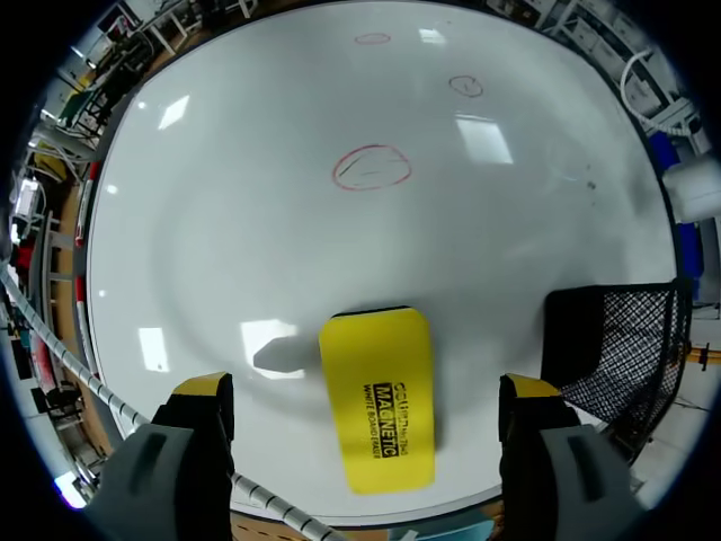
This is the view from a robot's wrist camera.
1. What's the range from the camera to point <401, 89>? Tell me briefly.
13.7 centimetres or so.
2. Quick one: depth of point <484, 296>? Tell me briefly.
It's roughly 12.7 centimetres from the lens.
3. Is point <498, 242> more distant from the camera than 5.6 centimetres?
Yep.
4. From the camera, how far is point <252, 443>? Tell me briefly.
Roughly 12.2 centimetres.
